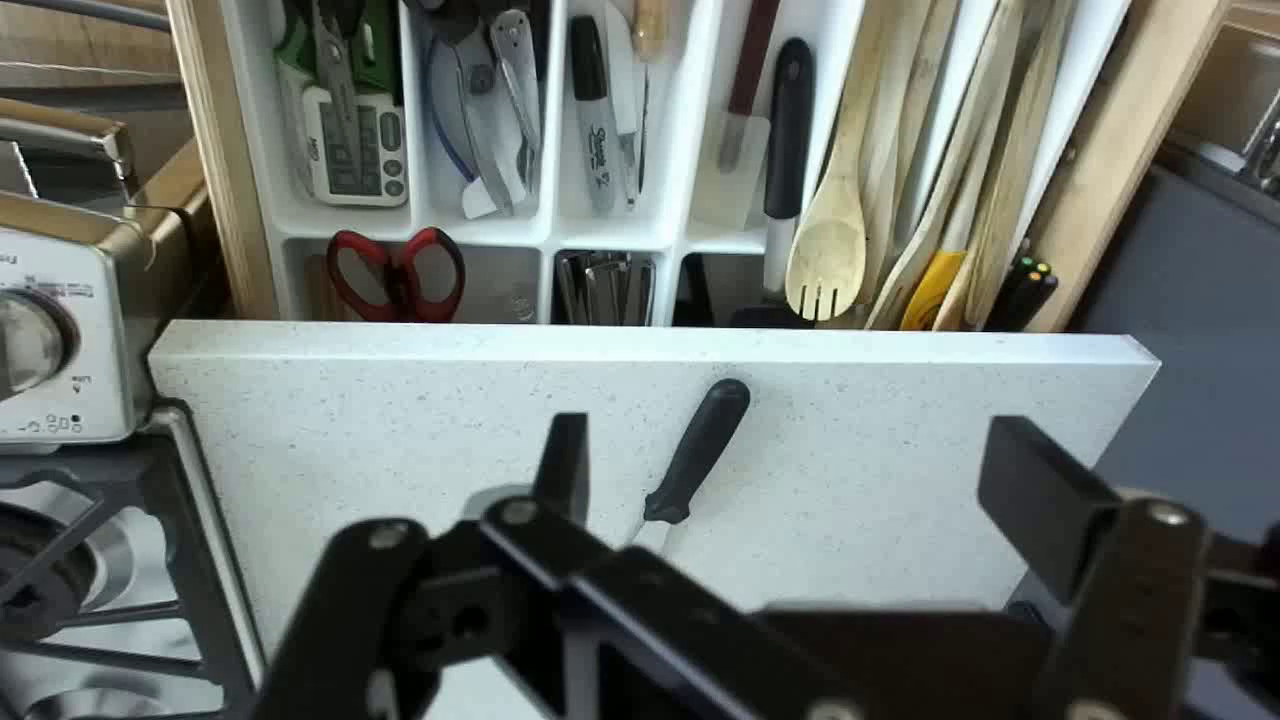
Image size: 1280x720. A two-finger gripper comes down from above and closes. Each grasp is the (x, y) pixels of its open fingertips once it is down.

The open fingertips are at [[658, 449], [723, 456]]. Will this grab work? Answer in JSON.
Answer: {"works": true}

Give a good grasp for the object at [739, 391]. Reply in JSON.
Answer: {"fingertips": [[659, 434], [711, 481]]}

